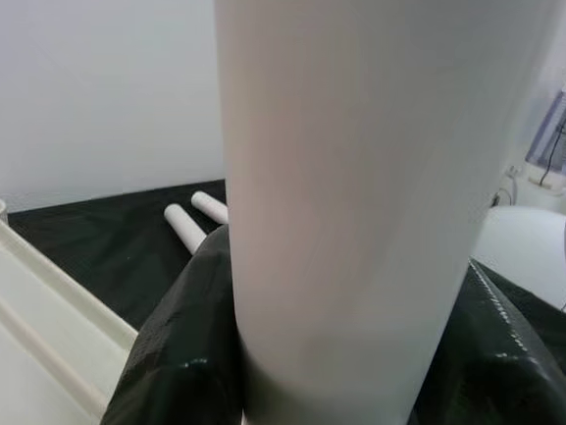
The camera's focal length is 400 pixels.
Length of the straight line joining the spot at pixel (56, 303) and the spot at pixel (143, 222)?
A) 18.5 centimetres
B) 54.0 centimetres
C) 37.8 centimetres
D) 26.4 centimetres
A) 18.5 centimetres

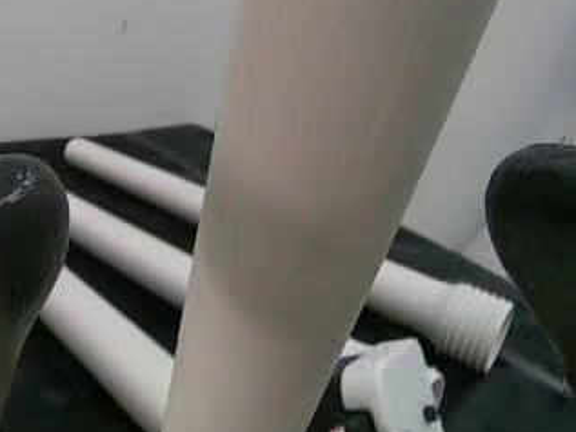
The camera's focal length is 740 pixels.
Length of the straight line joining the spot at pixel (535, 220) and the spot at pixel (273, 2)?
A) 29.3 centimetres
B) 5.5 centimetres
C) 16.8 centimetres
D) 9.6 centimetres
B) 5.5 centimetres

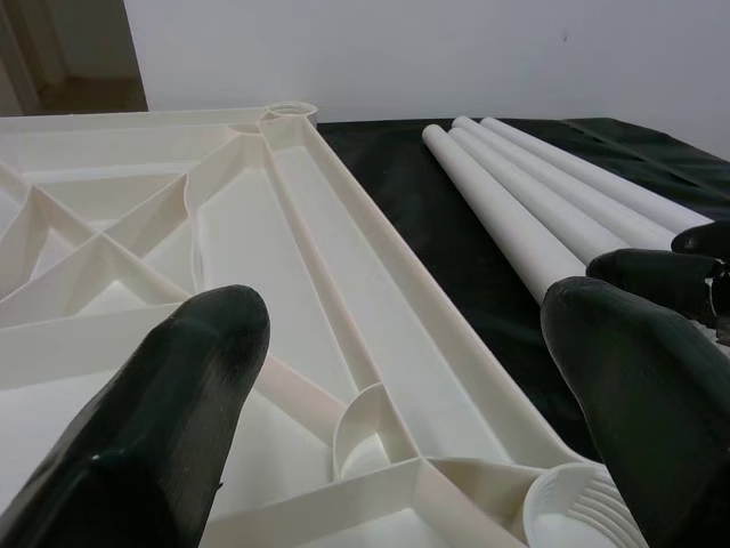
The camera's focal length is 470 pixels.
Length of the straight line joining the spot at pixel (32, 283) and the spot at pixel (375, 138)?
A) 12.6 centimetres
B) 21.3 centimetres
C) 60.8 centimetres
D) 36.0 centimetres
D) 36.0 centimetres

